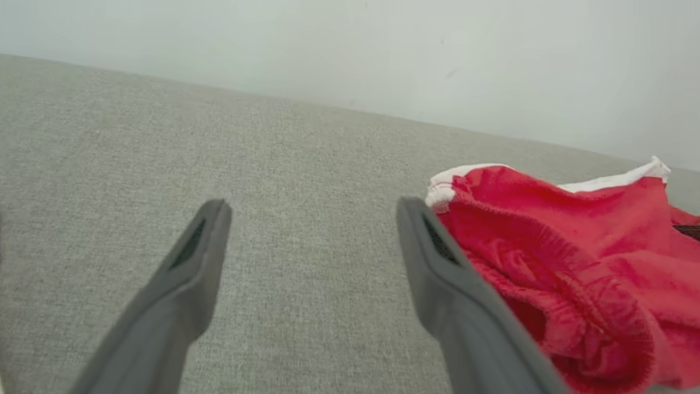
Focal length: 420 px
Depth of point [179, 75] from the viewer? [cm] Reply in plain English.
The z-distance from the camera to point [179, 75] is 50.1 centimetres.
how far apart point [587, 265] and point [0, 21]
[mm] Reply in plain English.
A straight line from point [587, 265] to point [0, 21] would be 611 millimetres long.
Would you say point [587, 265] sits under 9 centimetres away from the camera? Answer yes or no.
no
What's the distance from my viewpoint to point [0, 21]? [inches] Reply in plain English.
In camera coordinates, point [0, 21] has a depth of 16.7 inches.
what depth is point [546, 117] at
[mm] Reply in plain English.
Along the camera's viewing axis, point [546, 117] is 634 millimetres out.
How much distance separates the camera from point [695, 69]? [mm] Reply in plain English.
From the lens, point [695, 69] is about 617 millimetres away.
